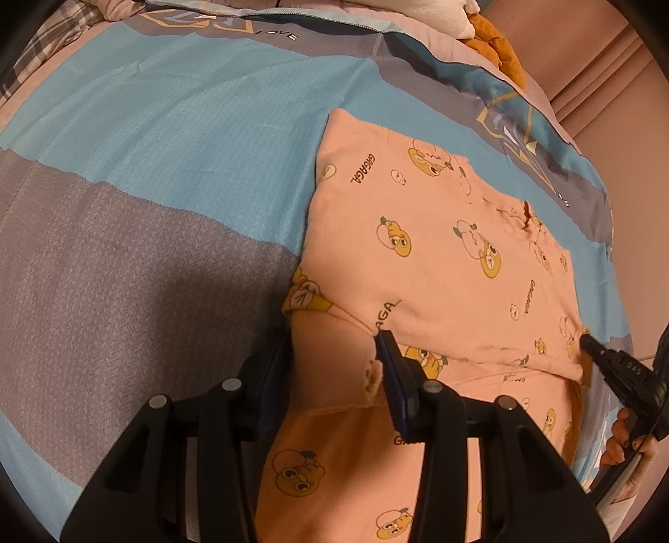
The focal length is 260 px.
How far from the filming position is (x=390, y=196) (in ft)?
0.49

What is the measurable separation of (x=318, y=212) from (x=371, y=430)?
110 millimetres

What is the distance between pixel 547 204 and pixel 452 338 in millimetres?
355

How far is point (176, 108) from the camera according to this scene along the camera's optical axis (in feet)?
0.44

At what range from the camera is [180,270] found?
10.5cm

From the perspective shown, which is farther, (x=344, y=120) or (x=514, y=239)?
(x=514, y=239)

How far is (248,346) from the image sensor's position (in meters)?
0.11

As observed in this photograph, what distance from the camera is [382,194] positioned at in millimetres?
146

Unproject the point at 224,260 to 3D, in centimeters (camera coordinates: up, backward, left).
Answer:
(0.6, -11.5, 5.3)

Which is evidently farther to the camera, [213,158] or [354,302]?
[213,158]

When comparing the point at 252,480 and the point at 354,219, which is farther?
the point at 354,219

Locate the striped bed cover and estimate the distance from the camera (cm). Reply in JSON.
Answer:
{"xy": [176, 176], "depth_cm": 11.9}

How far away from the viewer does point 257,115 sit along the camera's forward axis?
152 millimetres

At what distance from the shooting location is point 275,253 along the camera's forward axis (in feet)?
0.41

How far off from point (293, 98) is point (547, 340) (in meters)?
0.30

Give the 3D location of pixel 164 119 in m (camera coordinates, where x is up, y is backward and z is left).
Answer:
(0.110, -0.128, 0.121)

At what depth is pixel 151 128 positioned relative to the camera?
0.12 meters

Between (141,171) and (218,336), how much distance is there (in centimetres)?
10.9
